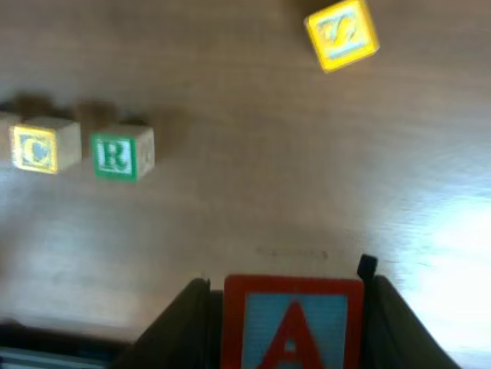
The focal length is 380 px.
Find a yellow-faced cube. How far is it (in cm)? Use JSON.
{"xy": [339, 27], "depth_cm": 20.6}
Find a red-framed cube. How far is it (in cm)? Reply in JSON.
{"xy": [293, 315], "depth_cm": 7.5}
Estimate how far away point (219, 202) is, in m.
0.28
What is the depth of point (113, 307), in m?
0.32
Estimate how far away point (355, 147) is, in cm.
25.7
